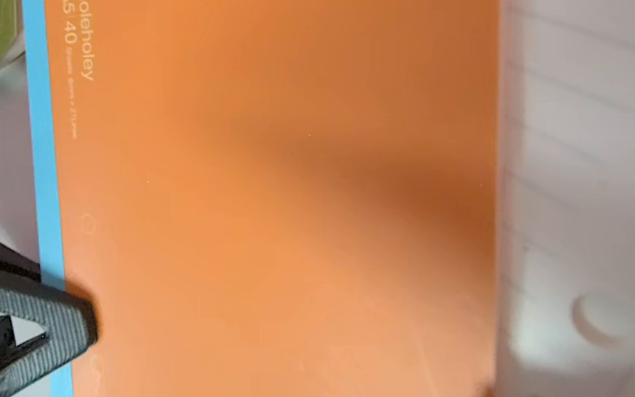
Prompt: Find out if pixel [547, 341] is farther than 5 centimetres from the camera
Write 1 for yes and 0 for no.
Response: 1

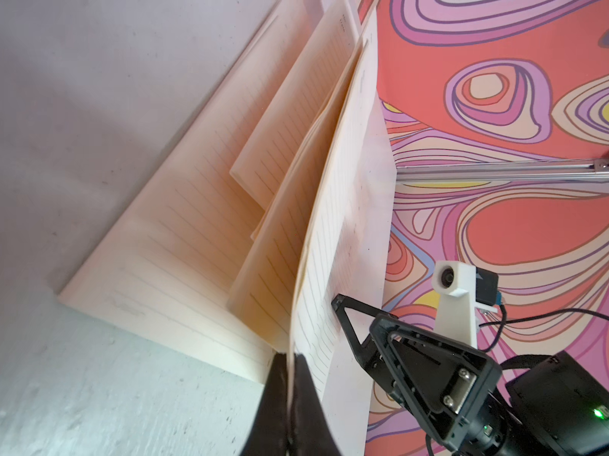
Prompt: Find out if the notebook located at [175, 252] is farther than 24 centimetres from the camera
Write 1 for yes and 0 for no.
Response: 0

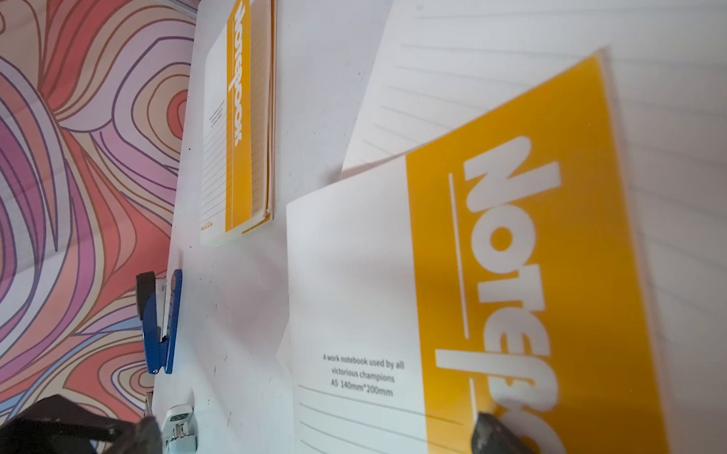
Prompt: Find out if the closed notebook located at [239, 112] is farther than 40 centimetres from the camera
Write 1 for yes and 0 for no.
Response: 0

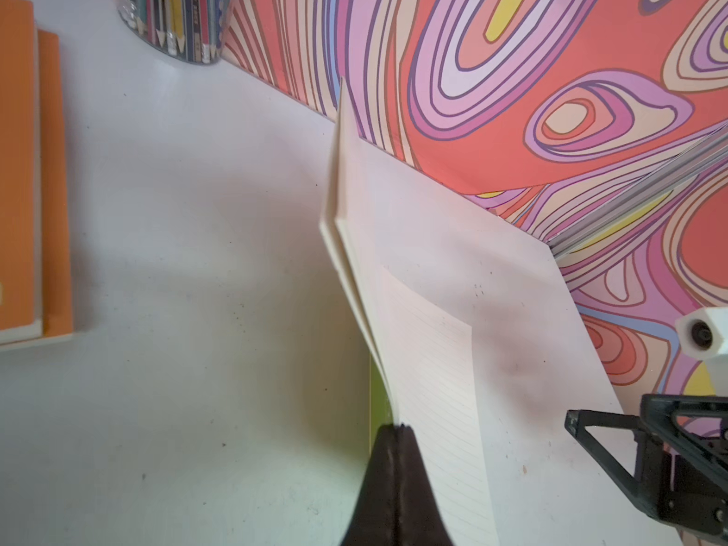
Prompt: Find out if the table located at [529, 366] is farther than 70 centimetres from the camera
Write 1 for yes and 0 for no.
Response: 0

